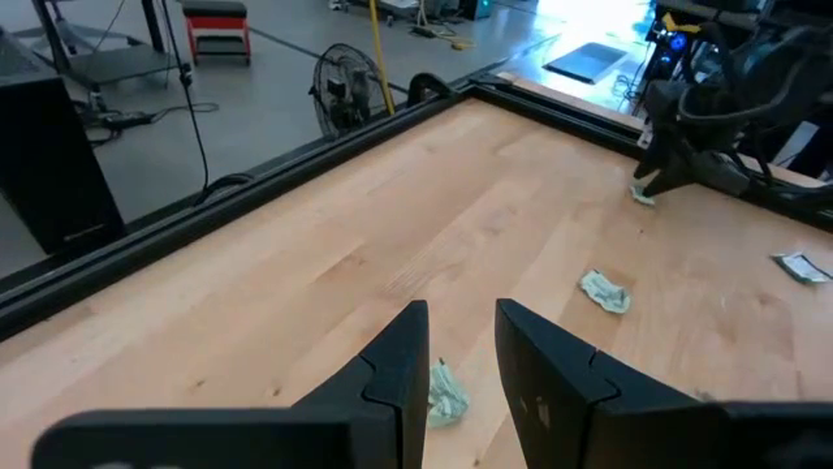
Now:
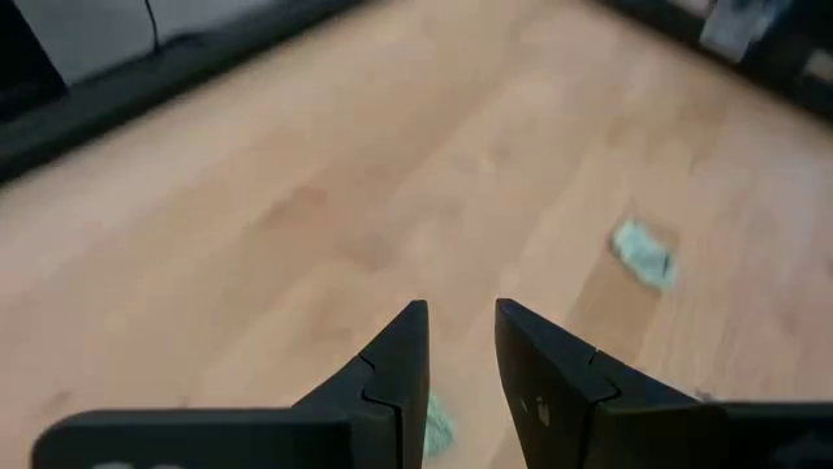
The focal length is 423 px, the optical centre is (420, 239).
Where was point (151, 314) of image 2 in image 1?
[253, 333]
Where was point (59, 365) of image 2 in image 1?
[196, 363]
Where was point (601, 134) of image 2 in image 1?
[567, 215]
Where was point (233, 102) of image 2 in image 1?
[299, 205]
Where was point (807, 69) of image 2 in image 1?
[721, 163]
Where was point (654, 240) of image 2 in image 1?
[612, 283]
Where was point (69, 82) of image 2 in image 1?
[127, 222]
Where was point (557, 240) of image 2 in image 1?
[537, 285]
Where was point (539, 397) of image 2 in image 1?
on the gripper
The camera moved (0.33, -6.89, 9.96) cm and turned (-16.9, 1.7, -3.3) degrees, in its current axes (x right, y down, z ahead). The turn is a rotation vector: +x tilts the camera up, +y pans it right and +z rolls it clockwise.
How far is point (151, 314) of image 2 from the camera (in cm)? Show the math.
In image 1: (253, 333)
Lens distortion: small
With the camera's turn undone = (253, 333) rotated by (16.9, -1.7, 3.3) degrees = (240, 197)
Parallax in y = 197 − 314 = -117 px
Pixels from centre = 197 − 239 = -42 px
Depth = (focal length × move down − pixels from centre × move ahead) ÷ parallax = (423 × (-6.89) − (-42) × 9.96) ÷ (-117) = (-2914.47 − (-418.32)) ÷ (-117) = -2496.15 ÷ (-117) = 21.3 cm
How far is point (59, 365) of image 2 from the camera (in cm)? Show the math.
In image 1: (196, 363)
Lens distortion: small
With the camera's turn undone = (196, 363) rotated by (16.9, -1.7, 3.3) degrees = (185, 223)
Parallax in y = 223 − 365 = -142 px
Pixels from centre = 223 − 239 = -16 px
Depth = (focal length × move down − pixels from centre × move ahead) ÷ parallax = (423 × (-6.89) − (-16) × 9.96) ÷ (-142) = (-2914.47 − (-159.36)) ÷ (-142) = -2755.11 ÷ (-142) = 19.4 cm
